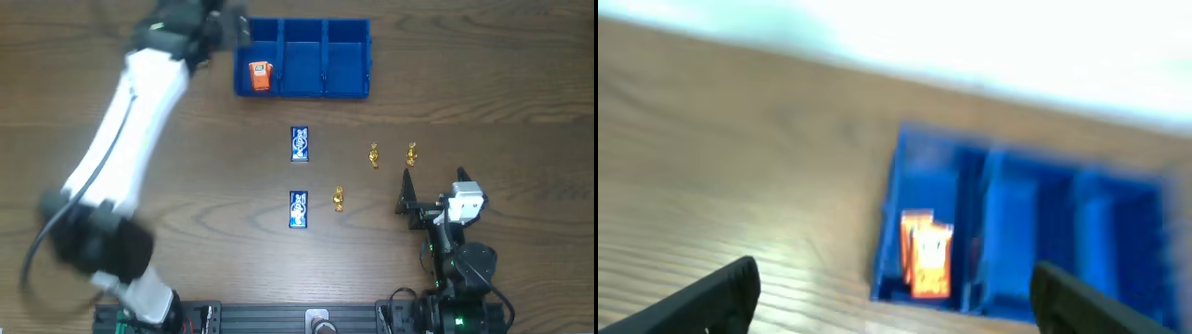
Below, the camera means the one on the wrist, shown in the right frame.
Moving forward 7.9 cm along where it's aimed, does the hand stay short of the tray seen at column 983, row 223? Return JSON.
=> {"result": true}
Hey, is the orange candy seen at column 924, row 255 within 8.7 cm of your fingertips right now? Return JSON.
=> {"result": false}
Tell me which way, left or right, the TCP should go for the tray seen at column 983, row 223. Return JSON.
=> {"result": "right"}
